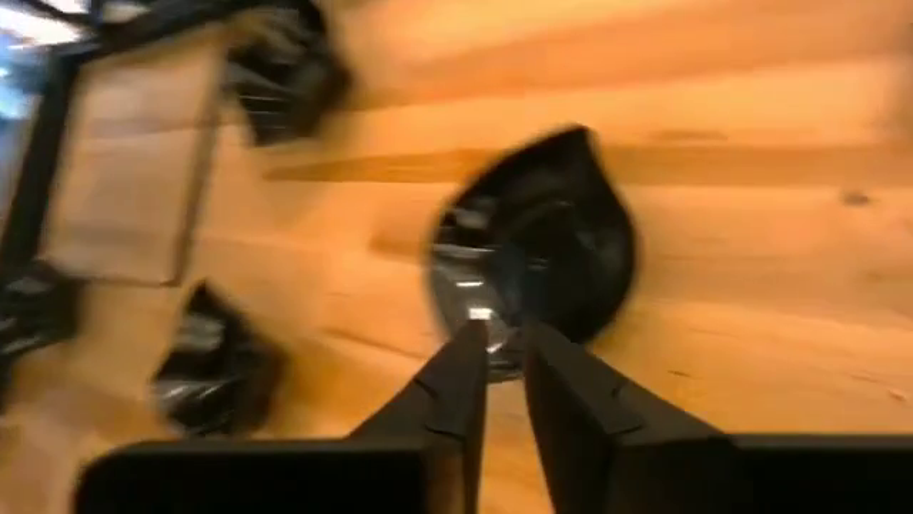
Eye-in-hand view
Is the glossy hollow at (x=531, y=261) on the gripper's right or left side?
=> right
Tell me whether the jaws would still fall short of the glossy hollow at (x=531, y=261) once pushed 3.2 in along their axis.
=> no
